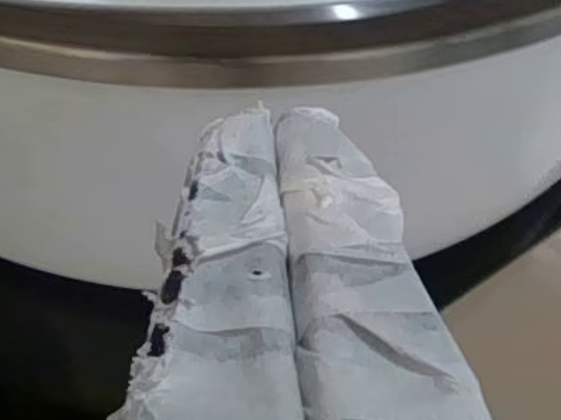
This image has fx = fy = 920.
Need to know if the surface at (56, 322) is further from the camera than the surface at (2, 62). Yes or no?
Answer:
Yes.
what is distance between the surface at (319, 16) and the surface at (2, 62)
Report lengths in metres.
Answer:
approx 0.061 m
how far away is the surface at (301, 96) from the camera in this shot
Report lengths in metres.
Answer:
0.184 m from the camera.
